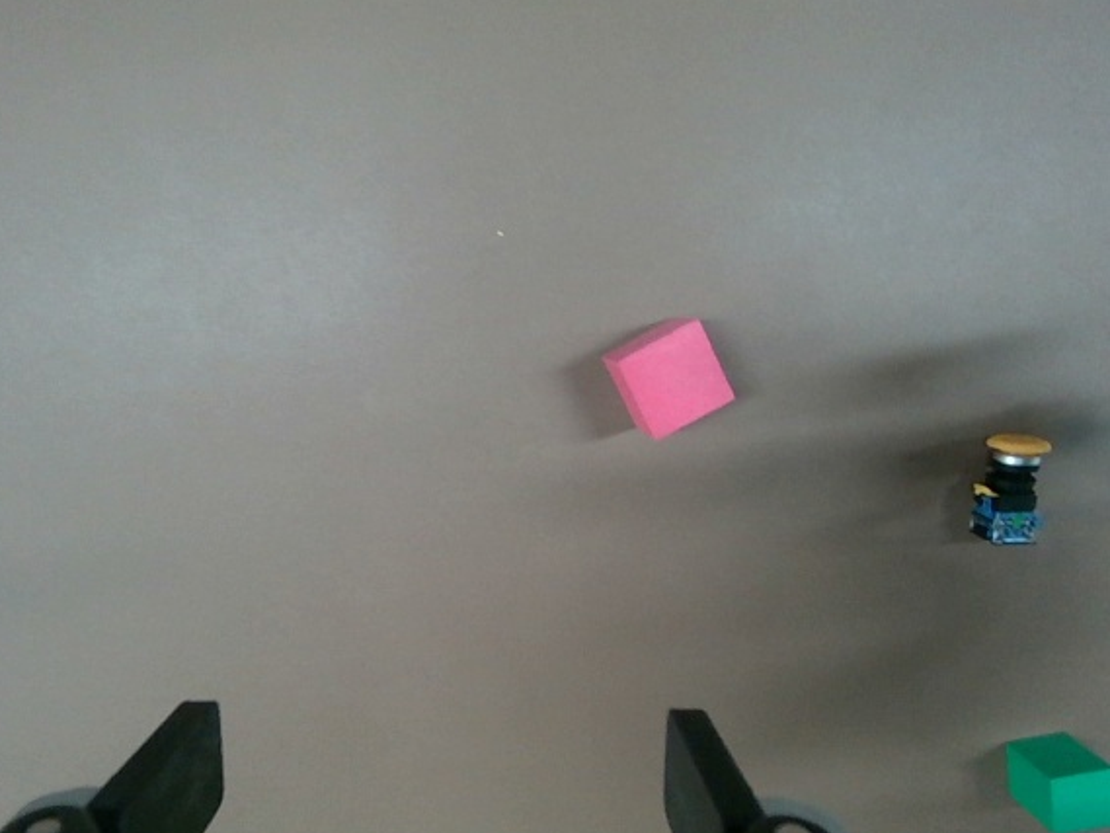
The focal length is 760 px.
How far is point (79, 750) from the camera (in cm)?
60.5
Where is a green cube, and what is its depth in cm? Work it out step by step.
Position in the image: (1060, 779)
Opposite edges: (1058, 734), (1058, 832)
Size in the image = 832 - 734 = 98 px
Real size: about 7.4 cm
Depth = focal length * real size / size in the image = 760 * 7.4 / 98 = 57.4 cm
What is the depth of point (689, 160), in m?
0.52
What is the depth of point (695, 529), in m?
0.57
